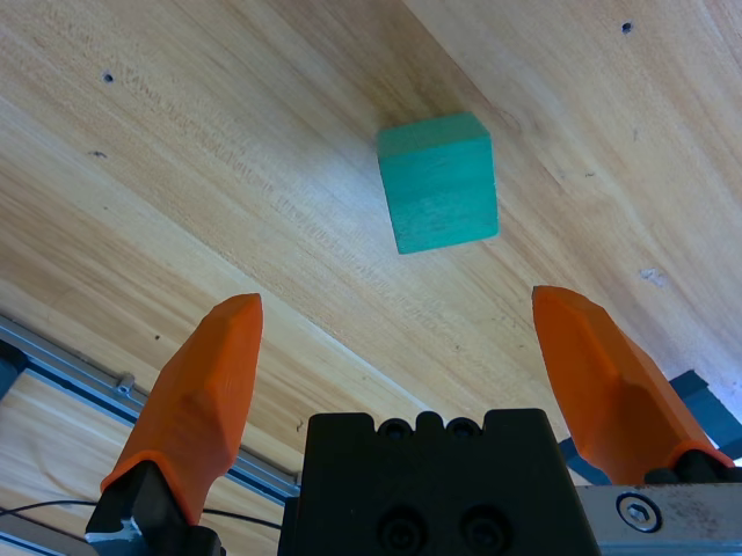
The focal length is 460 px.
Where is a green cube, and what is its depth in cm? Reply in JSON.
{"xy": [436, 162], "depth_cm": 16.1}
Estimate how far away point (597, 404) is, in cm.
10.3
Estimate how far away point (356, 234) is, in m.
0.222
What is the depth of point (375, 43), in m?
0.178
